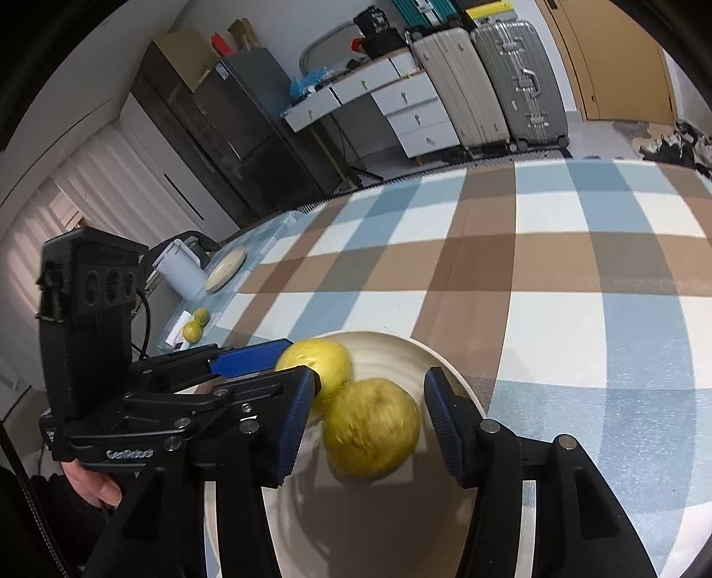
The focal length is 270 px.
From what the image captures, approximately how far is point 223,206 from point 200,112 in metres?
1.155

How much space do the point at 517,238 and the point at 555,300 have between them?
73 millimetres

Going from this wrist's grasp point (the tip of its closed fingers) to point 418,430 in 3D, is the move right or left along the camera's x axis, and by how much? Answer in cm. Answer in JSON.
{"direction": "right", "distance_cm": 2.2}

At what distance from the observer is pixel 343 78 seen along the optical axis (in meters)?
1.178

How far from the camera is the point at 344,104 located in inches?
52.11

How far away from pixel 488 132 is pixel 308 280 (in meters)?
1.487

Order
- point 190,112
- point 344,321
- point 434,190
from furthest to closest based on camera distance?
point 190,112 → point 434,190 → point 344,321

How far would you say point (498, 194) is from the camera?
246 millimetres

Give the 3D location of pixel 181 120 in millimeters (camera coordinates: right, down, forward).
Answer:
(-1766, -1761, 1647)

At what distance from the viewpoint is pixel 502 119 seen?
1094 millimetres

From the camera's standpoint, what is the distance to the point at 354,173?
2.014 m

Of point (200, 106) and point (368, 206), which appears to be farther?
point (200, 106)

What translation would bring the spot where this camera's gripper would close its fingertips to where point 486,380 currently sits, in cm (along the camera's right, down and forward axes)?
(6.6, 0.5, 1.2)

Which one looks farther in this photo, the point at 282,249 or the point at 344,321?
the point at 282,249

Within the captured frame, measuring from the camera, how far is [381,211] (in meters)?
0.343

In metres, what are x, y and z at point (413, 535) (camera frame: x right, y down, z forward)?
(0.022, 0.113, 0.099)

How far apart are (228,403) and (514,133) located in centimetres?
167.0

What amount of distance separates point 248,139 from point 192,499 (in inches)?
91.28

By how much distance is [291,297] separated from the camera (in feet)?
1.024

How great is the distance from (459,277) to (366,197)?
0.846 ft

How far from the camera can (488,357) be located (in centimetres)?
15.0

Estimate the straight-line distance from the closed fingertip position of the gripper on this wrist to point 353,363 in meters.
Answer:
0.050

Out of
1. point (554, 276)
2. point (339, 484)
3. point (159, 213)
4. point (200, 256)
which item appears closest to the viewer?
point (339, 484)

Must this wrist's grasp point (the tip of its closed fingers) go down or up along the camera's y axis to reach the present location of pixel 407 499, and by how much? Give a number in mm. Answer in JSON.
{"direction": "down", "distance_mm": 62}

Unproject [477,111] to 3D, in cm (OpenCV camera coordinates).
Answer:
(59.0, -106.0, 111.5)

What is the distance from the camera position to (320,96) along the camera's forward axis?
1294 mm

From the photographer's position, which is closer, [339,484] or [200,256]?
[339,484]
